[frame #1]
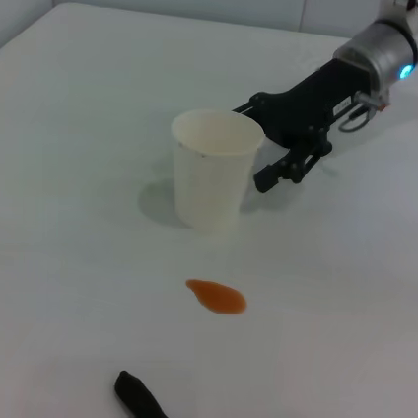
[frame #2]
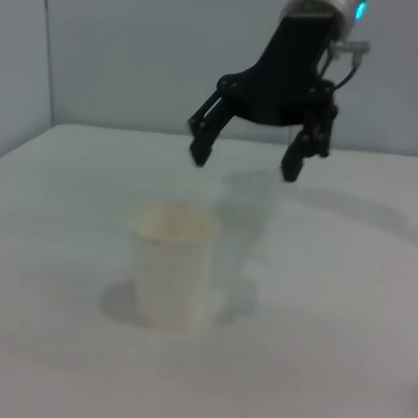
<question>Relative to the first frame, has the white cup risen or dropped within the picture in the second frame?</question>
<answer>Dropped</answer>
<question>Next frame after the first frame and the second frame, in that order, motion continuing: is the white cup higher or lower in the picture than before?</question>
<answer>Lower</answer>
